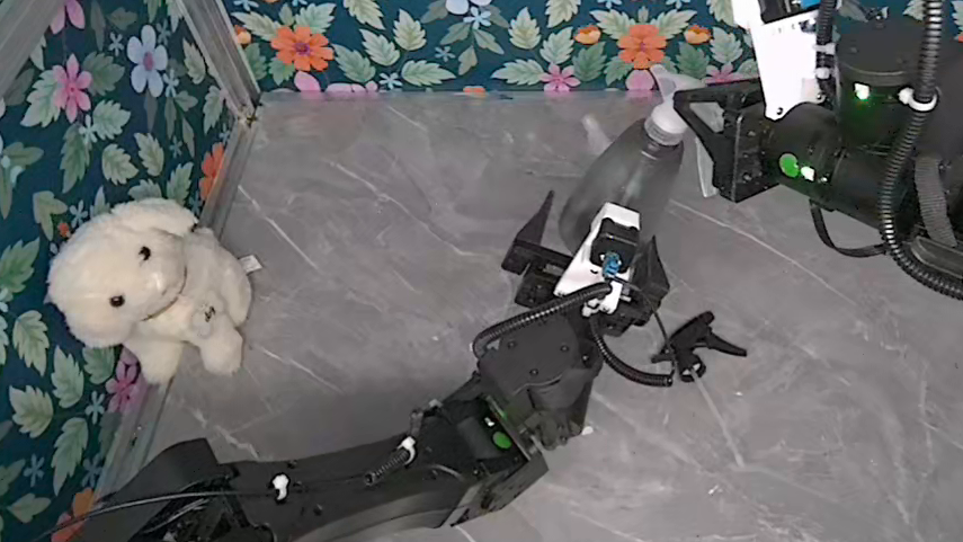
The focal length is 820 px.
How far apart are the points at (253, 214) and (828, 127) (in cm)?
85.4
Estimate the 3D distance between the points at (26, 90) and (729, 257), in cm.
79.9
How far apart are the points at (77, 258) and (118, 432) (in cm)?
25.4
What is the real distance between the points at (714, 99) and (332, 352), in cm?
61.3
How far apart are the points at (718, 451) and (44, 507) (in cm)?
69.5
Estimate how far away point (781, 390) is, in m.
0.94
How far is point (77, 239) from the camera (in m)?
0.84
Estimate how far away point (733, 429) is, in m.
0.91
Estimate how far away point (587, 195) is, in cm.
72.1
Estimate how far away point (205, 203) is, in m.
1.17
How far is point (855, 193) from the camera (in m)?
0.48
